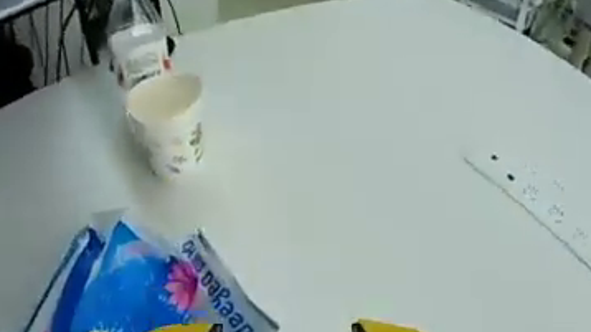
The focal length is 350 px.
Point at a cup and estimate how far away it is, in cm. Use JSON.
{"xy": [164, 104], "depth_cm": 28.5}
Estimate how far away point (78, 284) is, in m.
0.204
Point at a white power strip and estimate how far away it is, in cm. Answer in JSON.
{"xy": [537, 192], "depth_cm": 32.0}
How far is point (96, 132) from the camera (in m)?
0.368
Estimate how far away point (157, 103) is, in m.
0.286
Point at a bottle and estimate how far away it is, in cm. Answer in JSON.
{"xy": [137, 47], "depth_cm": 28.4}
